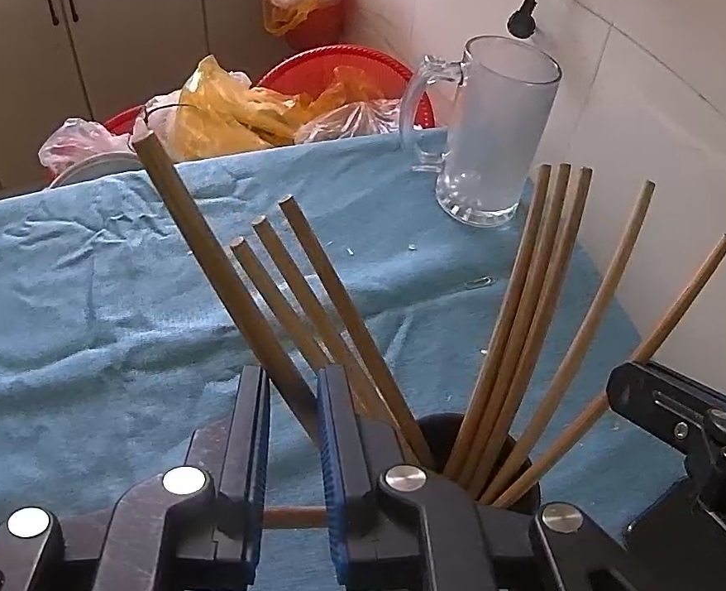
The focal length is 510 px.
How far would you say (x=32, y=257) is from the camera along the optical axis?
0.366 meters

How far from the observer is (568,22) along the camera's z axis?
1.636 feet

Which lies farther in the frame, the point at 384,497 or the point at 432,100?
the point at 432,100

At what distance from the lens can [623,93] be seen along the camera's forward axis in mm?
462

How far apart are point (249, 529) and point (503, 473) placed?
0.173m

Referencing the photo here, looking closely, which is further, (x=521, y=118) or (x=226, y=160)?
(x=226, y=160)

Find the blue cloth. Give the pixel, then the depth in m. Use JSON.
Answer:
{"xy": [7, 319], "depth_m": 0.327}

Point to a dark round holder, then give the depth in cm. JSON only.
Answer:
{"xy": [519, 492], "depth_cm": 20.5}

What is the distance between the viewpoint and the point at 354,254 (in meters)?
0.410

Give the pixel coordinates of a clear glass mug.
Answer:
[494,136]

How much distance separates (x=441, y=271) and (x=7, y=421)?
0.345 m

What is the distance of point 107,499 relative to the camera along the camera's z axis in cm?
26.6

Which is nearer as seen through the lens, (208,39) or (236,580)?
(236,580)

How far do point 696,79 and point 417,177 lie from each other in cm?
29.6

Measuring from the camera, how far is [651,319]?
0.507m

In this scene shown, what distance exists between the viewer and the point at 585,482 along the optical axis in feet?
1.020

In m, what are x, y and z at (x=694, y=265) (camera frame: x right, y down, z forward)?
(0.337, -0.021, 0.433)

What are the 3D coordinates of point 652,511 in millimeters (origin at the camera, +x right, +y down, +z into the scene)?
(206, 153, 291)

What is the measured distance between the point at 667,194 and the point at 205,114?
0.609m

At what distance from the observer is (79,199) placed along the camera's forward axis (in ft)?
1.347
